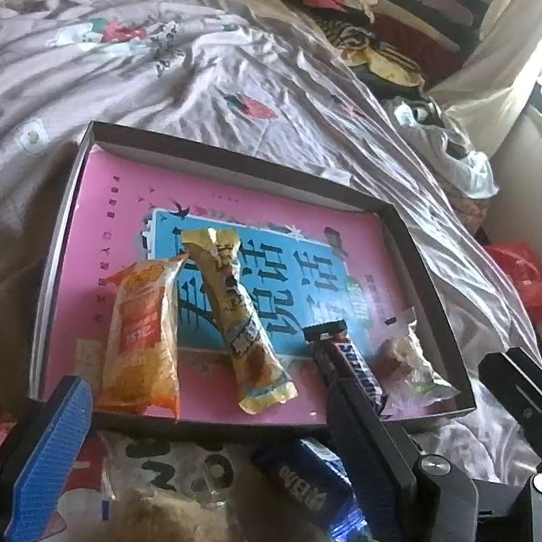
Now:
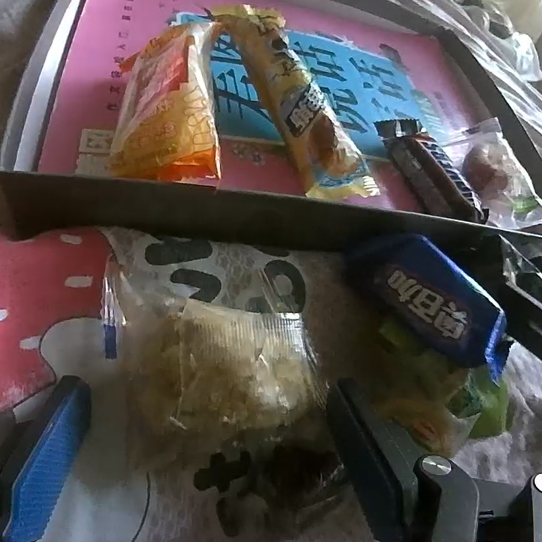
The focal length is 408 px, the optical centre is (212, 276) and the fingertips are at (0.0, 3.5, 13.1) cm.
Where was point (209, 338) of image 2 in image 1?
[167, 516]
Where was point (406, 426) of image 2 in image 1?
out of view
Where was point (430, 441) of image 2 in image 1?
out of view
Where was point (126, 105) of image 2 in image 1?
[113, 336]
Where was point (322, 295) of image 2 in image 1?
[244, 476]
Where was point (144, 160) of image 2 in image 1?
[128, 399]
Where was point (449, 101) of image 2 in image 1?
[379, 283]
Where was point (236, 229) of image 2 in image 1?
[187, 434]
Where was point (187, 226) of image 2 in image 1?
[154, 431]
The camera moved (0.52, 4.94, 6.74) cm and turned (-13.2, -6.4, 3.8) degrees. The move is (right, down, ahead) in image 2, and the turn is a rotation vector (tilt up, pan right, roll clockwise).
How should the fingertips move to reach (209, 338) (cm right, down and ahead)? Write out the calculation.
Same point in image 1: (167, 516)
Lens distortion: too large to triangulate
Estimated depth ≈ 10.4 cm
Right of the camera = (x - centre x) · depth / focal length = (209 - 212) · 10.4 / 408 = -0.1 cm
Down from the camera = (y - centre y) · depth / focal length = (338 - 276) · 10.4 / 408 = 1.6 cm
Offset = (right, down, depth) - fingertips = (-0.1, 1.6, 10.4) - (0.0, 3.5, 13.1) = (-0.1, -1.9, -2.7) cm
Between the fingers? no
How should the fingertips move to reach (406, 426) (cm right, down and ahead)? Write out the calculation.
Same point in image 1: out of view, so can't triangulate
Estimated depth ≈ 11.7 cm
Right of the camera ≈ 6.4 cm
Down from the camera ≈ 4.9 cm
Offset = (right, down, depth) - fingertips = (6.4, 4.9, 11.7) - (0.0, 3.5, 13.1) = (6.4, 1.4, -1.4) cm
Between the fingers? no
